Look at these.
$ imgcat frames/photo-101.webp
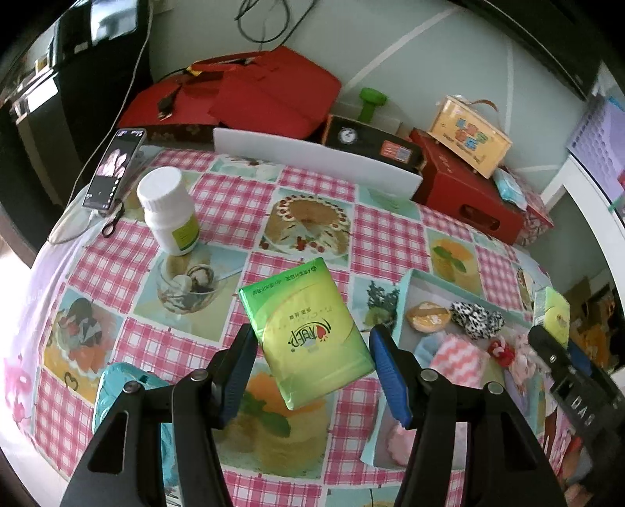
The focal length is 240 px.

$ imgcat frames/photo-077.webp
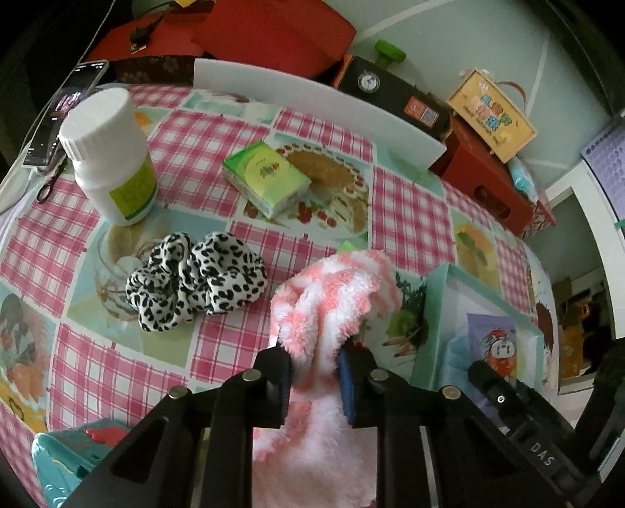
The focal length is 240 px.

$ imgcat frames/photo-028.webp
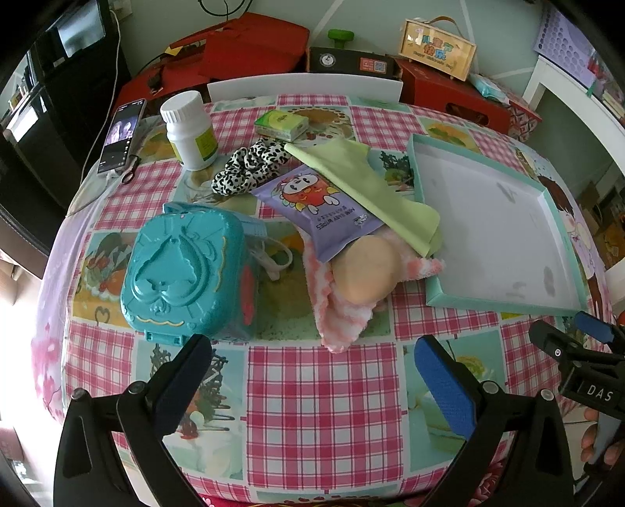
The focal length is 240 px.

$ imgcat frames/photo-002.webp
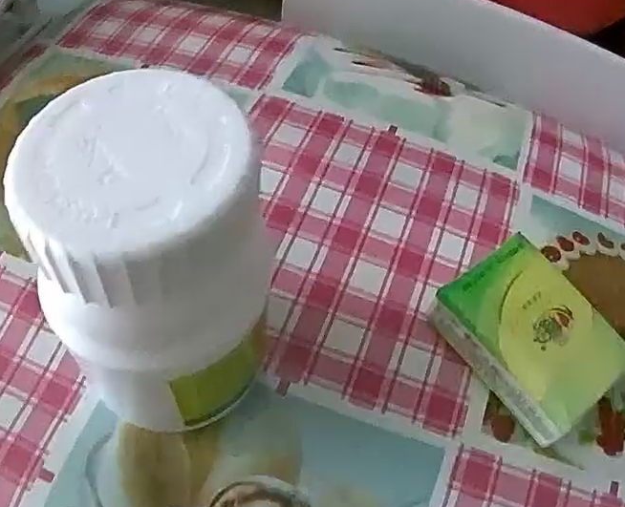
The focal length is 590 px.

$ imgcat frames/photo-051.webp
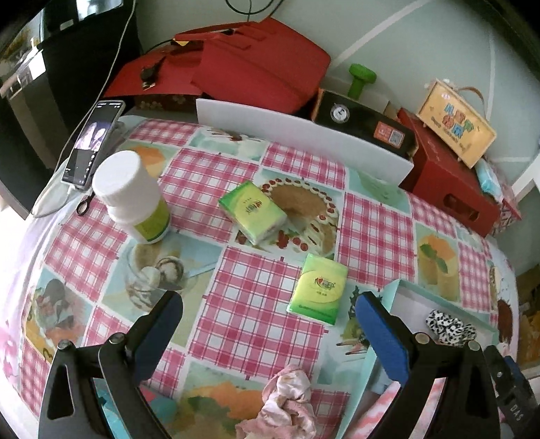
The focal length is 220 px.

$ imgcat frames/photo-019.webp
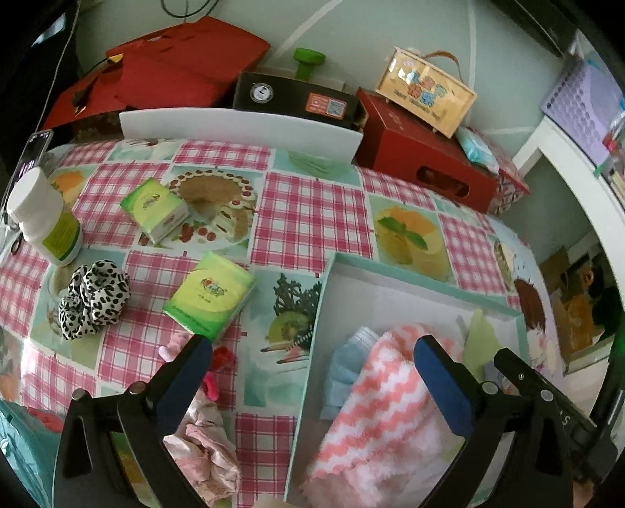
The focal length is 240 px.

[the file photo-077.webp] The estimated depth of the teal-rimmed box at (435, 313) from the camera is 18.2 centimetres.
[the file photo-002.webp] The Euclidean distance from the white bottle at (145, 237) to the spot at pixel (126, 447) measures 10.2 centimetres.
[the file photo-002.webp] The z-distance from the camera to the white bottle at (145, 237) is 9.6 centimetres.
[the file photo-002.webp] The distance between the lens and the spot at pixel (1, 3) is 23.7 centimetres.
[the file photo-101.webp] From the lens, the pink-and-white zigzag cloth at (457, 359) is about 20.5 centimetres away.
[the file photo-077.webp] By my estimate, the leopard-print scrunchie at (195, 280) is 12.7 centimetres from the camera.
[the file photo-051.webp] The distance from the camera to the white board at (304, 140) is 33.8 centimetres.
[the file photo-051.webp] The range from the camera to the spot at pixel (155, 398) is 11.8 centimetres.
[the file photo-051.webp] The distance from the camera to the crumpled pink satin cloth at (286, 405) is 12.7 centimetres.
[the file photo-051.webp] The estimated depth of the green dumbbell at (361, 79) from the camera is 41.8 centimetres.
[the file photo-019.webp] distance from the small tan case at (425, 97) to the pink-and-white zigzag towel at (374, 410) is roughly 54.6 centimetres
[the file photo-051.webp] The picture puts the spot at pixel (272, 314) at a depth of 19.5 centimetres.
